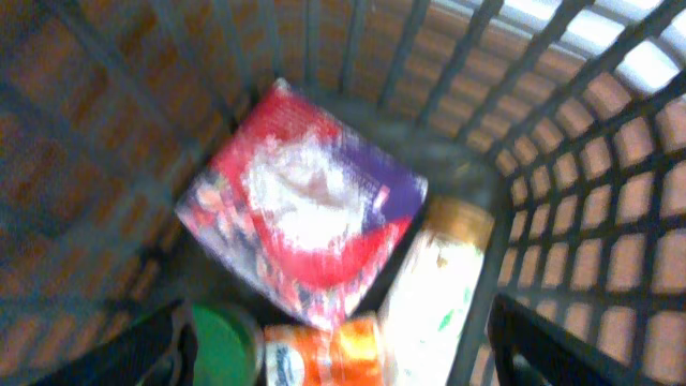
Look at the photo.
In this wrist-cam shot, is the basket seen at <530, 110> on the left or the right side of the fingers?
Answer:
Pretty sure it's right.
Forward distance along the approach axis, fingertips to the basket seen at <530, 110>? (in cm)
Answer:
That'd be 16.7cm.
